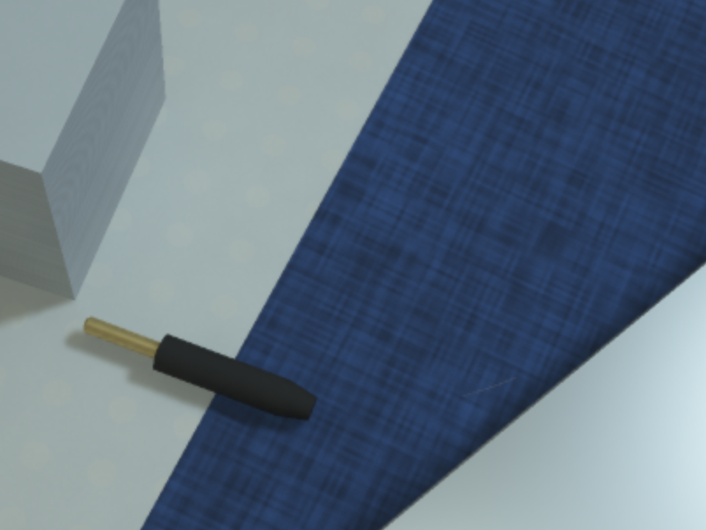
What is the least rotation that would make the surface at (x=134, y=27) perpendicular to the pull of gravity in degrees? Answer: 90
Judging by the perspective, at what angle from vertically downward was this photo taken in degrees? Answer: 26
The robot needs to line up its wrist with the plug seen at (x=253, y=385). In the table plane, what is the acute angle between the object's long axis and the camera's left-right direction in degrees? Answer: 20
